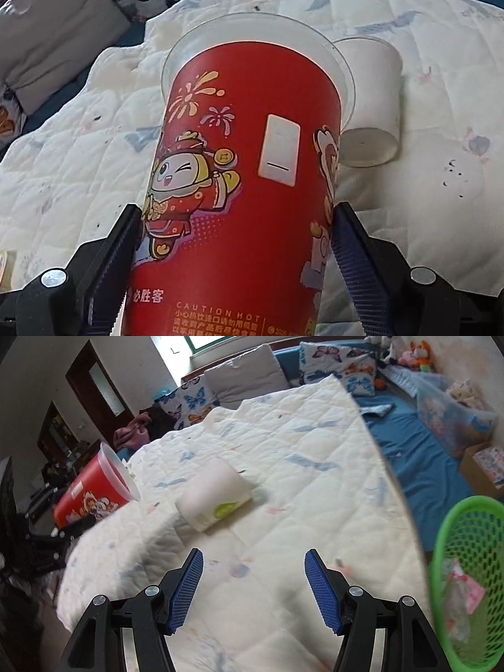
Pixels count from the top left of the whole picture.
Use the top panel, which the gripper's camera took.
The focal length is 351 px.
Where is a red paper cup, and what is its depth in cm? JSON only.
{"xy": [242, 205], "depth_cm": 9.2}
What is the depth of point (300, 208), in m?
0.097
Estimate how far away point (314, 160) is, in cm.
10.8
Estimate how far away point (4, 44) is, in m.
1.237
